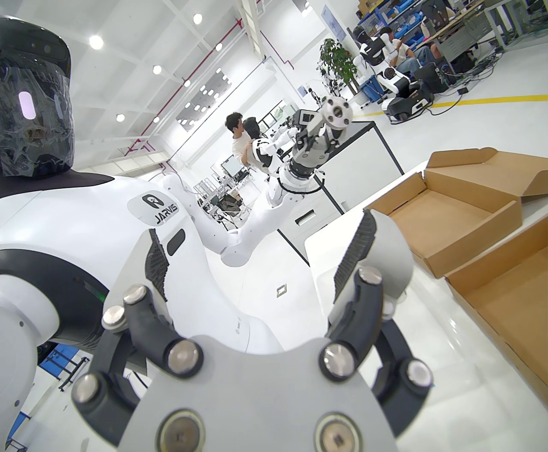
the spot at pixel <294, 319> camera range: 158.6 centimeters
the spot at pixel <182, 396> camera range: 5.0 centimeters
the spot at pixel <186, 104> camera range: 569.6 centimeters
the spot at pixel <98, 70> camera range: 341.7 centimeters
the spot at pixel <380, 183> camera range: 110.3 centimeters
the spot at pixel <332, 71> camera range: 430.9 centimeters
